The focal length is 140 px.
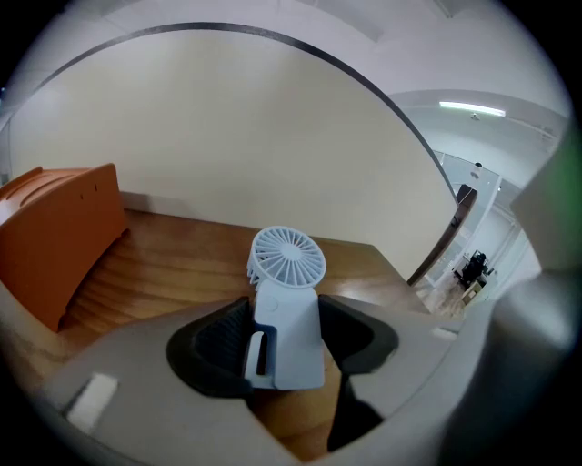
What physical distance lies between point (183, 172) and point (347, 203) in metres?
0.242

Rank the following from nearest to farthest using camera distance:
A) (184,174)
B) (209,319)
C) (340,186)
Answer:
(209,319), (184,174), (340,186)

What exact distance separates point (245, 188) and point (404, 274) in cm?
68.3

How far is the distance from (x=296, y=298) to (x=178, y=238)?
0.475ft

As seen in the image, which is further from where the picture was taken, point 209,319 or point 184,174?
point 184,174

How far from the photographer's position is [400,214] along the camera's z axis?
0.265 metres

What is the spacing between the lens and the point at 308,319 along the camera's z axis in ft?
0.263

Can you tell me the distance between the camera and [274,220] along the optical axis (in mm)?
201

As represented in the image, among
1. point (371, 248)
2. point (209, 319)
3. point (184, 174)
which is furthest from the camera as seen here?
point (371, 248)

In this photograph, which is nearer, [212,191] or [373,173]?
[212,191]

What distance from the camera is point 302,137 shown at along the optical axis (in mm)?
150

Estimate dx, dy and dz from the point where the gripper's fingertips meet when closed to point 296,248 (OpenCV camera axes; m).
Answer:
(-0.001, -0.038, 0.001)

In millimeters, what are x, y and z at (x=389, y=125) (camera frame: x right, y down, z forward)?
(163, -168, 156)

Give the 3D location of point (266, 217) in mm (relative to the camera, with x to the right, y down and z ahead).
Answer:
(-30, -18, 196)

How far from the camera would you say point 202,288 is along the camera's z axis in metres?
0.100

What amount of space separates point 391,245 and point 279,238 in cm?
35.4

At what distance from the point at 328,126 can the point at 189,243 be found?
0.220 metres

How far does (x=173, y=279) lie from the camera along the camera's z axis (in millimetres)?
94

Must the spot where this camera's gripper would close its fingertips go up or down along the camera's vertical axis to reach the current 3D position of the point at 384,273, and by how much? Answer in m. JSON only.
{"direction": "down", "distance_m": 0.022}

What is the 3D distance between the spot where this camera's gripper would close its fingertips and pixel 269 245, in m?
0.047

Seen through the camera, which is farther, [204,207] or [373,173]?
[373,173]

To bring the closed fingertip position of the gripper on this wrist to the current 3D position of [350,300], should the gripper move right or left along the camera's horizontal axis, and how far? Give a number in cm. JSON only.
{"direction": "right", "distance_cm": 3.3}

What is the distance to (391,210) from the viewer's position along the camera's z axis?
0.251 metres

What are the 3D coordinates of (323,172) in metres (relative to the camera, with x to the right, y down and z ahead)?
(0.049, -0.081, 0.179)

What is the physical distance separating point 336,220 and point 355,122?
15.5cm

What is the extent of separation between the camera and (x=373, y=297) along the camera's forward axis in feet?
0.496

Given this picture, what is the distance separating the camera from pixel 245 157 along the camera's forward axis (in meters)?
0.148
